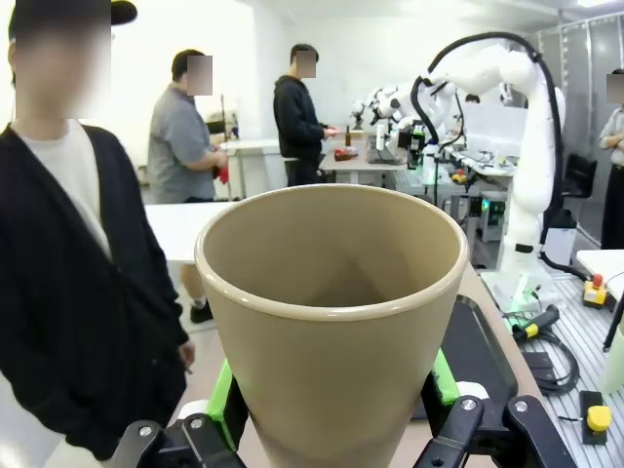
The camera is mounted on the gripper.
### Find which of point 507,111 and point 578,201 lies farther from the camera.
point 578,201

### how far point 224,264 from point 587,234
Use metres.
approx. 3.87 m

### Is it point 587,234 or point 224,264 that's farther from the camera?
point 587,234

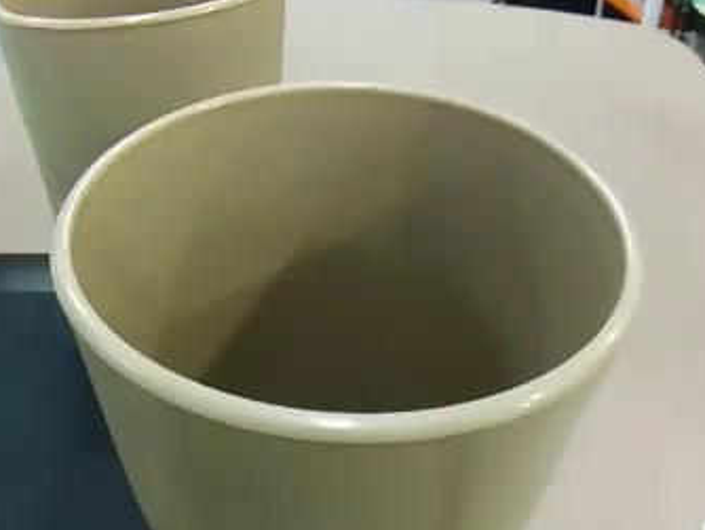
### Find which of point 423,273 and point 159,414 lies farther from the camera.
point 423,273

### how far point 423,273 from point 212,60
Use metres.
approx. 0.08 m

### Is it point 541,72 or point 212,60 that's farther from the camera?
point 541,72

